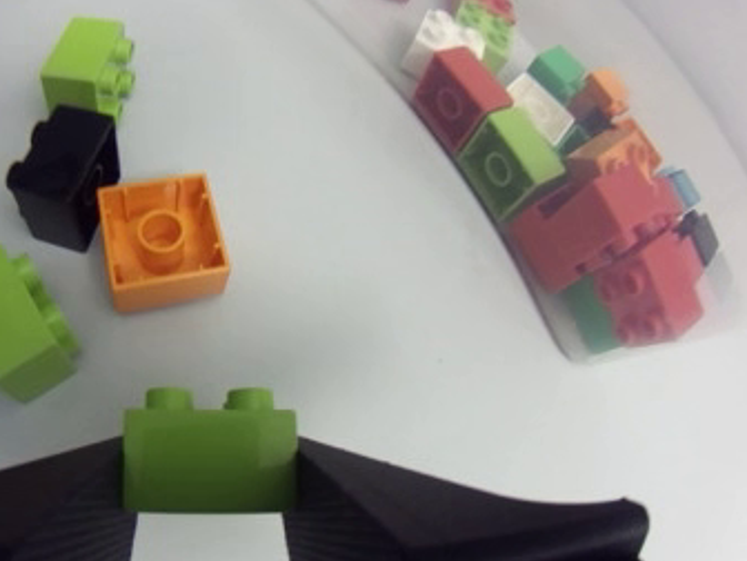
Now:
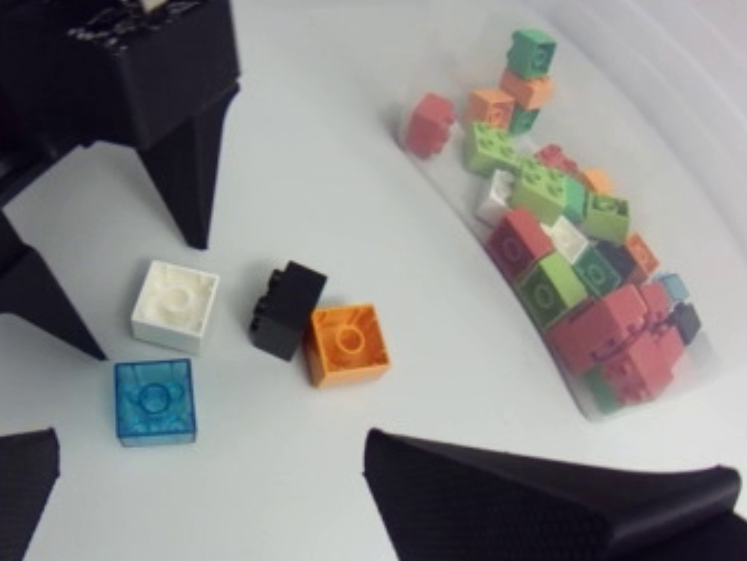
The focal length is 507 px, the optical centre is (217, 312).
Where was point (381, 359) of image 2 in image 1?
[215, 258]
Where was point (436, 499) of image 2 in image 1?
on the gripper
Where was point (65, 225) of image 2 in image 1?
out of view
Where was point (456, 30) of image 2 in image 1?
out of view
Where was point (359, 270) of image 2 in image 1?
[213, 132]
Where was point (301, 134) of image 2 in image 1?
out of view
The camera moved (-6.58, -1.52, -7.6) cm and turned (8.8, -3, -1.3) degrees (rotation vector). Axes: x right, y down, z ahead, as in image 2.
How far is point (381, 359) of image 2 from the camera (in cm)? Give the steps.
In image 1: (215, 258)
Lens distortion: small
Corrected for the turn = (215, 258) rotated by (-8.8, 3, 1.3) degrees = (242, 336)
Parallax in x = 242 - 381 = -139 px
Pixels from centre = 242 - 217 = 25 px
Depth = (focal length · move right - pixels from centre · move ahead) / parallax = (507 · (-6.58) - 25 · (-7.6)) / (-139) = (-3336.06 - (-190)) / (-139) = -3146.06 / (-139) = 22.6 cm
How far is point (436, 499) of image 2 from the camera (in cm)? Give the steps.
In image 1: it moves with the camera, so can't triangulate
Depth ≈ 7.2 cm
